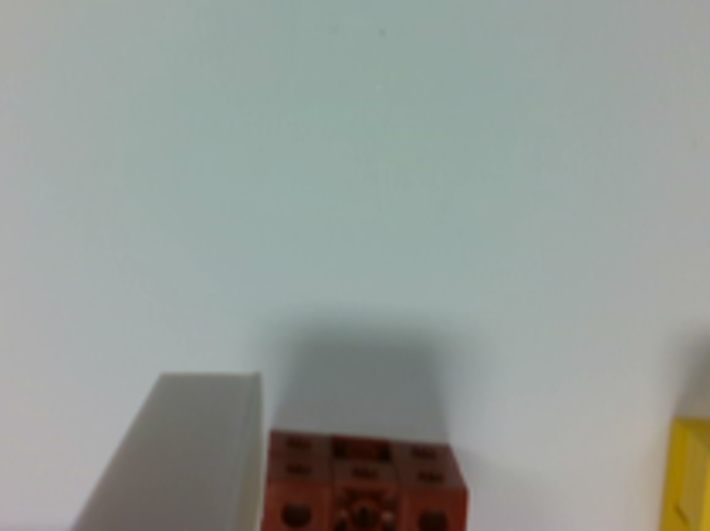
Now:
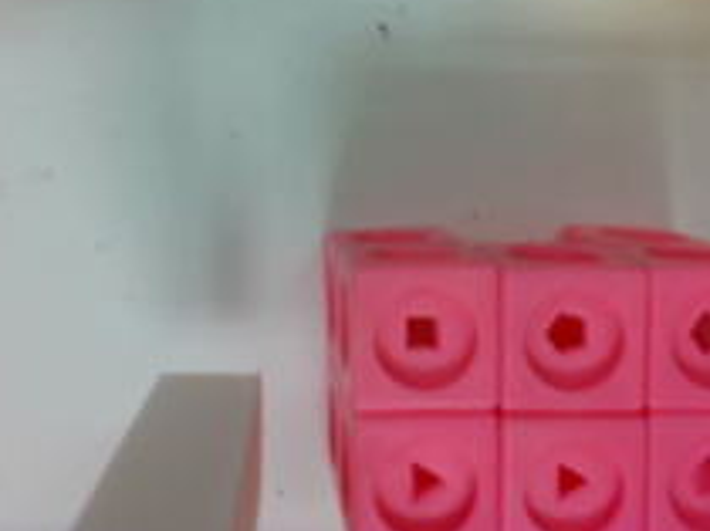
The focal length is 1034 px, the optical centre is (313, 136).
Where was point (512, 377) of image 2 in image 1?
out of view
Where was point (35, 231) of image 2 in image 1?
out of view
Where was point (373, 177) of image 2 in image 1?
out of view
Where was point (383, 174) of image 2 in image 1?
out of view
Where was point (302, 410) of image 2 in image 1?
out of view
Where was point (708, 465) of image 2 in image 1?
out of view
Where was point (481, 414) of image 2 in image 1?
out of view
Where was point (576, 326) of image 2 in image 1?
out of view
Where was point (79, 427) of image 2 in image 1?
out of view
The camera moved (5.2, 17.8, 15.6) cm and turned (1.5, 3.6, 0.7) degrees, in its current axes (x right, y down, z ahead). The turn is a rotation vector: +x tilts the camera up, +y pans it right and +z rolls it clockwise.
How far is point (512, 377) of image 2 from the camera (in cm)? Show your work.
In image 1: out of view, so can't triangulate
Estimated depth ≈ 13.8 cm
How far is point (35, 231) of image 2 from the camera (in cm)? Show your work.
In image 1: out of view, so can't triangulate
Estimated depth ≈ 17.2 cm
